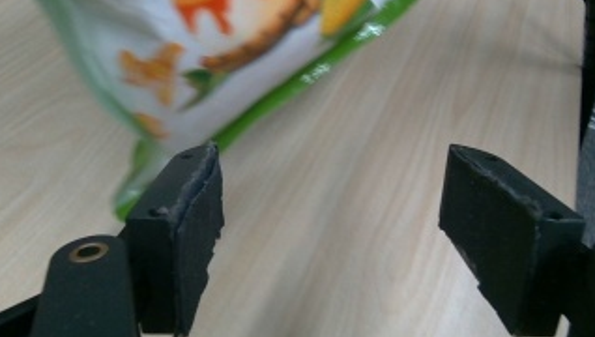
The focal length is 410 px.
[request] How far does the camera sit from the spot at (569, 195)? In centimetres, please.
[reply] 20.4 centimetres
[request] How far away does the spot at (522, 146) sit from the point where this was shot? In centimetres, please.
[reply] 21.9 centimetres
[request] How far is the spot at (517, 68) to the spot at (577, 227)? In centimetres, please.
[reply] 22.3 centimetres
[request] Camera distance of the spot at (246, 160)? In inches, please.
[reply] 7.8 inches
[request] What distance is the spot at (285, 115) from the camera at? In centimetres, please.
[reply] 21.6 centimetres
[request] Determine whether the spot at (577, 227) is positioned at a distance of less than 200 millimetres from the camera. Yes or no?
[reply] yes
